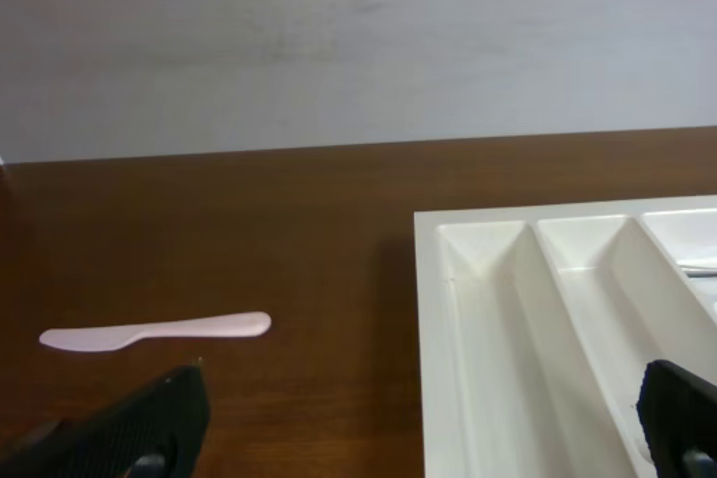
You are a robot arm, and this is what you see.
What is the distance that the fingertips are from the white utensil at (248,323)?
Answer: Distance is 282 millimetres.
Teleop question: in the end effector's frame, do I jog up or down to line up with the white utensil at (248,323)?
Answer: You'd move down.
